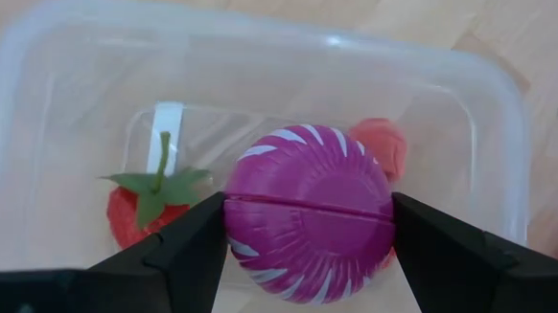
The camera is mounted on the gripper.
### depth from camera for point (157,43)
About 14.8 cm.

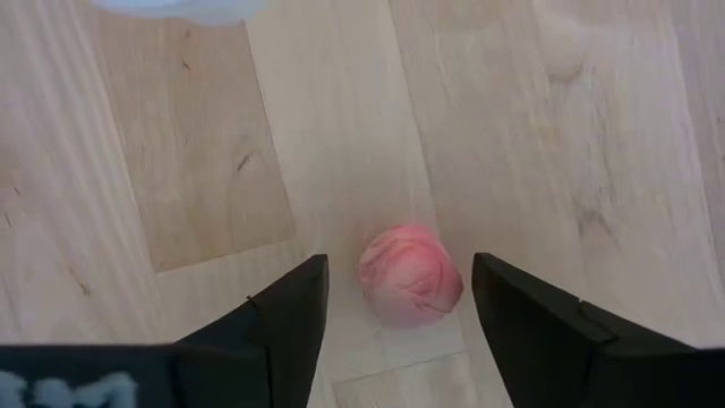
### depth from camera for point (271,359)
About 6.1 cm.

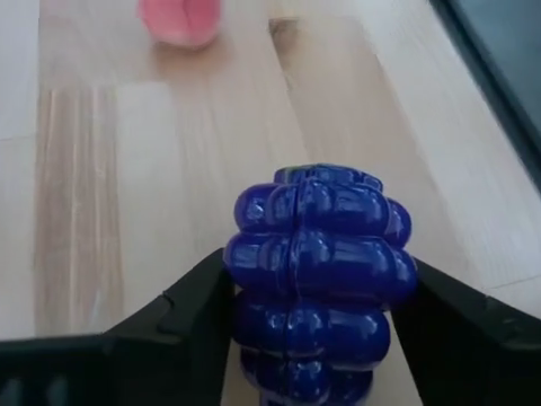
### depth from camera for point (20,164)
About 12.6 cm.

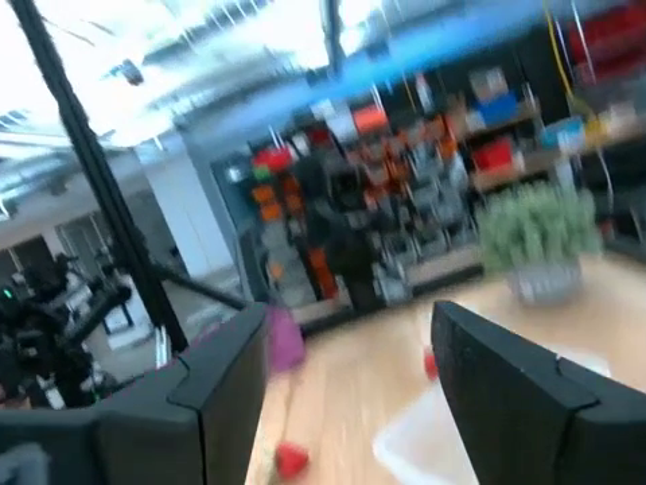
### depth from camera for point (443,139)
About 228.7 cm.

